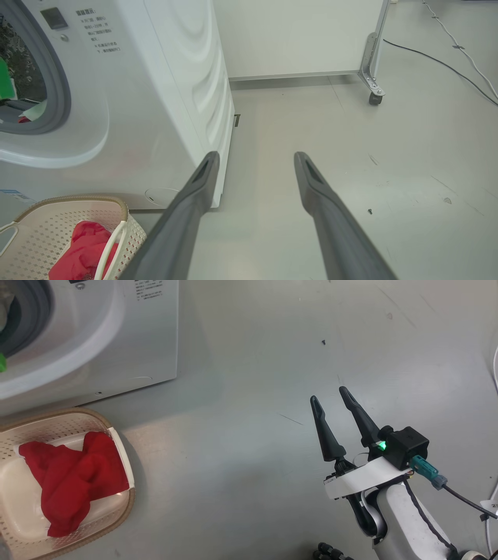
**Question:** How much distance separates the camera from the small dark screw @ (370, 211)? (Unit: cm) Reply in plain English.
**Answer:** About 47.8 centimeters.

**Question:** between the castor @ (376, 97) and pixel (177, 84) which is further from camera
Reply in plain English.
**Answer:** the castor @ (376, 97)

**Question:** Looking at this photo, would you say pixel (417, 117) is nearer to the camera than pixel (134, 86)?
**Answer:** no

